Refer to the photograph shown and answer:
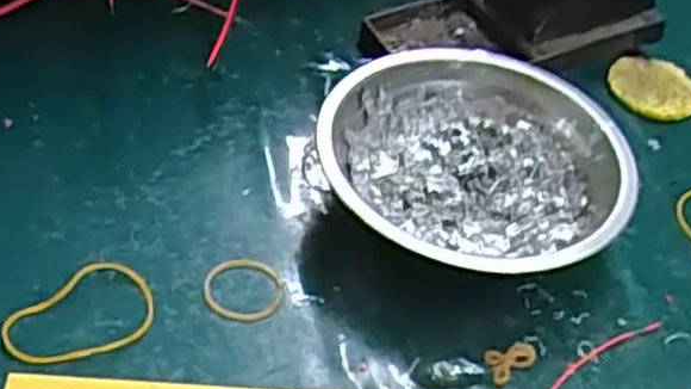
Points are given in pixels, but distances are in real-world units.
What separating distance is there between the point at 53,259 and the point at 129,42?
14.7cm

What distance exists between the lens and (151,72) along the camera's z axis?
16.69 inches

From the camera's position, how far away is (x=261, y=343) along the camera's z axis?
1.063 feet

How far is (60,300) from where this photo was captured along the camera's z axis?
0.323 meters

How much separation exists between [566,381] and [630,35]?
0.700ft

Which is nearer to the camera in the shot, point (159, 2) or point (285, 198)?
point (285, 198)

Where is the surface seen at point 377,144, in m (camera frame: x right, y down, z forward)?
(0.014, -0.022, 0.390)

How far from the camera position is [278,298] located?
337 millimetres

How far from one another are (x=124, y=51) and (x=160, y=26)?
29 millimetres

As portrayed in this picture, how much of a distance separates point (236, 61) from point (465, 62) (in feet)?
0.384

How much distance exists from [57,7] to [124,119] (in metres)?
0.104

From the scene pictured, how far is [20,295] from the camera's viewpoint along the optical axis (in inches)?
12.76

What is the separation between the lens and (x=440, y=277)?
0.352m

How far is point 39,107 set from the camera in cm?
39.5

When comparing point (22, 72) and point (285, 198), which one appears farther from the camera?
point (22, 72)

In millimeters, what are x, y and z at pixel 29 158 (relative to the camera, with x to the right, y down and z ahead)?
(-140, -16, 378)

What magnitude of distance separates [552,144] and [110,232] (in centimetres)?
19.8

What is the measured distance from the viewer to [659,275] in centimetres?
37.1

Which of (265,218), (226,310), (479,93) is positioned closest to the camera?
(226,310)

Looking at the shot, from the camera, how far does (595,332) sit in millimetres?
345

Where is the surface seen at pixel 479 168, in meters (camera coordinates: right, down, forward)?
(0.060, -0.011, 0.388)

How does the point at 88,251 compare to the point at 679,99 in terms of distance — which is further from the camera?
the point at 679,99

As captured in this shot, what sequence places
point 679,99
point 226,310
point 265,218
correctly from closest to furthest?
point 226,310, point 265,218, point 679,99
